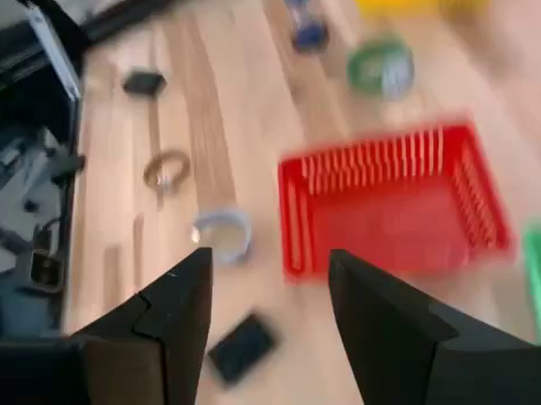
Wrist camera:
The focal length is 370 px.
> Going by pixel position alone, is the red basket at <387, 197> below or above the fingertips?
above
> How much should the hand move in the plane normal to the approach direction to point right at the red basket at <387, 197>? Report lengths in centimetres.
right by 12.4 cm, down by 5.9 cm
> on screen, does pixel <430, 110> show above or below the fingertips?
above
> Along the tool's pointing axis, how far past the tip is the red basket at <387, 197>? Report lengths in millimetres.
220 mm
